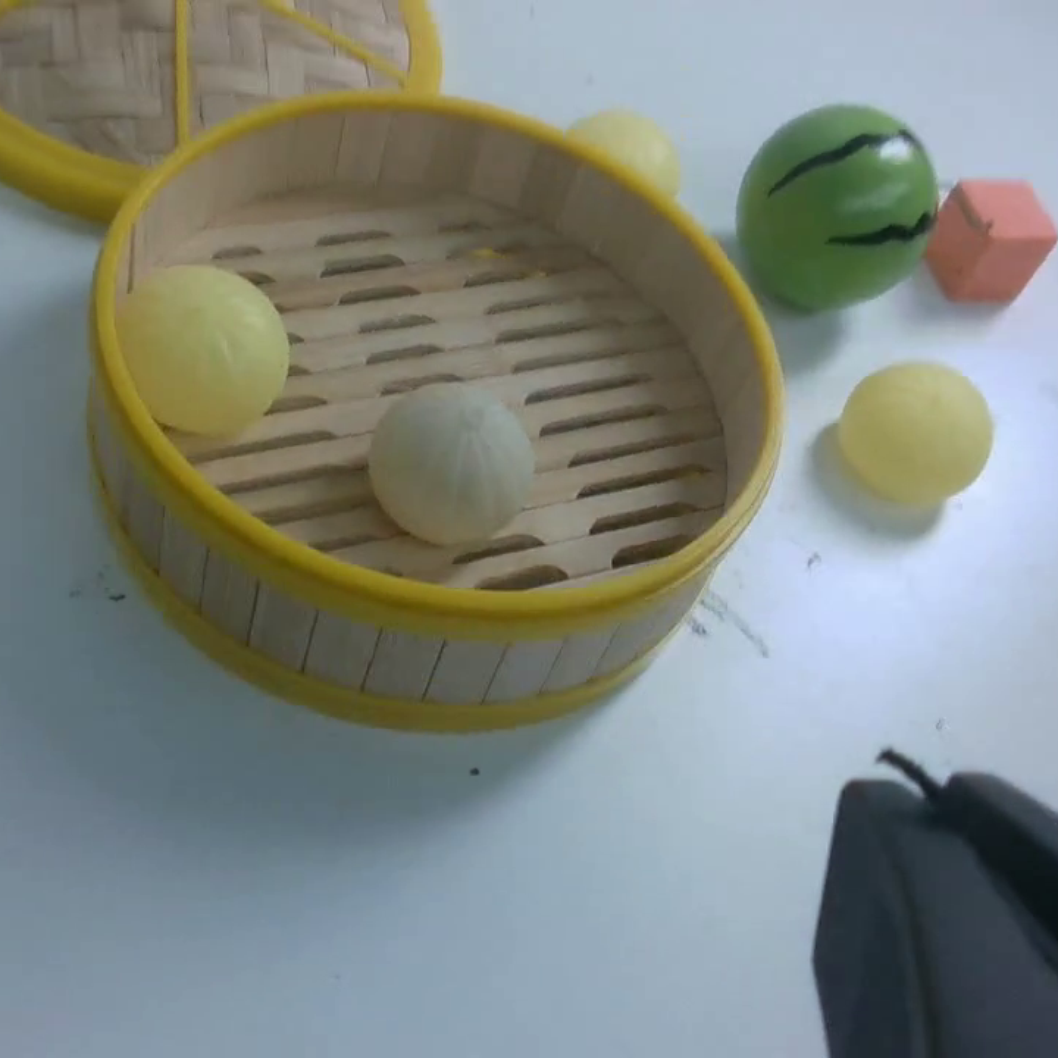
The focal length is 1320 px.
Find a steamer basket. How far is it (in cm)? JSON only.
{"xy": [460, 254], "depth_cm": 48.9}
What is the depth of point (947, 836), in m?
0.103
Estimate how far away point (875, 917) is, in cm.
10.1
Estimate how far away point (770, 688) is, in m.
0.443
